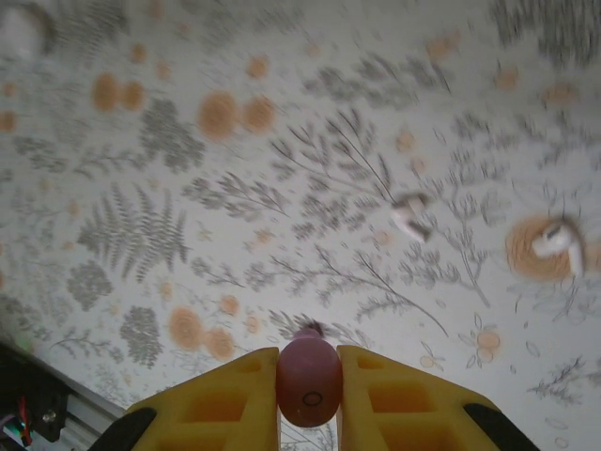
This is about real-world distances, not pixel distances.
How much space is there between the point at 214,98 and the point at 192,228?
0.381 feet

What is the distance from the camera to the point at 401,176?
251 millimetres

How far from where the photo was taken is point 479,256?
232 mm

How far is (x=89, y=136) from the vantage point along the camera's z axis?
1.261ft

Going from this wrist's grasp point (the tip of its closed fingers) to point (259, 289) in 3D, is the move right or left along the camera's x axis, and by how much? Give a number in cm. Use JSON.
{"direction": "left", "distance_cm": 3.7}

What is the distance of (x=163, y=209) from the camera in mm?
344

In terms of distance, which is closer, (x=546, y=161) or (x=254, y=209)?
(x=546, y=161)

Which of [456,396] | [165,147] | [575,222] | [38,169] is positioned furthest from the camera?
[38,169]

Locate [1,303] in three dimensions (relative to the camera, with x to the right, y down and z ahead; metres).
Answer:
(-0.394, 0.101, 0.473)

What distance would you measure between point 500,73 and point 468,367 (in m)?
0.187

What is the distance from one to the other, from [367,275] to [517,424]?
0.427ft

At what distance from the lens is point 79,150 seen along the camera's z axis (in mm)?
393

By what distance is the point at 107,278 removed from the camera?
0.383 metres

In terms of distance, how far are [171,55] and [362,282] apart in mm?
264

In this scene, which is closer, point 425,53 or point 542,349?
point 542,349

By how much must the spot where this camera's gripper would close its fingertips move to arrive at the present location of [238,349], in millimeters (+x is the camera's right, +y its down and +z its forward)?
(-56, 72, 222)

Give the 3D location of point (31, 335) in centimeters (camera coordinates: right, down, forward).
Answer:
(-33.6, 13.7, 44.8)

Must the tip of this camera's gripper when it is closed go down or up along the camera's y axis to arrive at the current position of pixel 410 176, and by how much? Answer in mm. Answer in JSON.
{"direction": "up", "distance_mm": 69}

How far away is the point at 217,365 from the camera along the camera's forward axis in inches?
12.82

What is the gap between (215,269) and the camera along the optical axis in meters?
0.322

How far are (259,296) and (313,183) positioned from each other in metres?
0.103

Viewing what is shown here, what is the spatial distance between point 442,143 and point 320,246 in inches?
4.40

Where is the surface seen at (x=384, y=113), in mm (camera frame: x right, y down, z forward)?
(56, -77, 253)

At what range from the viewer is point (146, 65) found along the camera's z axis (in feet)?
1.132

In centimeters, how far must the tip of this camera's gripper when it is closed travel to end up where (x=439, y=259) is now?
17.4

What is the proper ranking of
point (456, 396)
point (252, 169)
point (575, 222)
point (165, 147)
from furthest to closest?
1. point (165, 147)
2. point (252, 169)
3. point (575, 222)
4. point (456, 396)

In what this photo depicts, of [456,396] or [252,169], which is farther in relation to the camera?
[252,169]
